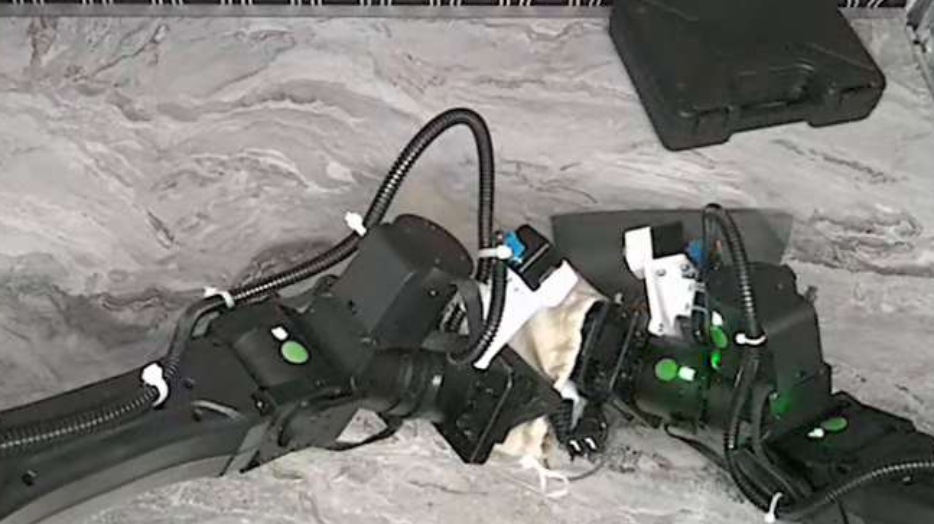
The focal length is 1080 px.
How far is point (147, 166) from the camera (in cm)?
109.8
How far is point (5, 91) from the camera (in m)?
1.159
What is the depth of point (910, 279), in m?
1.014
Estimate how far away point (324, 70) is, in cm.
117.9
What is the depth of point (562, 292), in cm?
71.1
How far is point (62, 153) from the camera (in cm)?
111.4
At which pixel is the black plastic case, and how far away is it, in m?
(716, 55), 1.119 m
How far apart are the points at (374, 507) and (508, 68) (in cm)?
50.8
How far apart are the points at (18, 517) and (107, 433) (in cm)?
5.7
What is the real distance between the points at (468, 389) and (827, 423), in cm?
22.6
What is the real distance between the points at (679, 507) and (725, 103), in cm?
39.7
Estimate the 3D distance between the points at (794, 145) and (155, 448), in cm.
82.3
